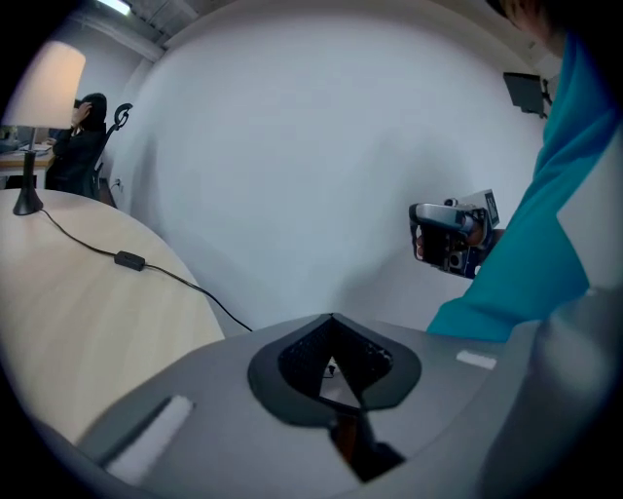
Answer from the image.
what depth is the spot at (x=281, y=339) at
7.0cm
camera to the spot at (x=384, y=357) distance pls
5.5cm
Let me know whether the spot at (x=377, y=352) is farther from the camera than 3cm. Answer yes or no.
Yes
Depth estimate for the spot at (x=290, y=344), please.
6.6cm
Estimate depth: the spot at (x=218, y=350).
5.6cm
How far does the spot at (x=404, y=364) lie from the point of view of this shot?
4.5cm
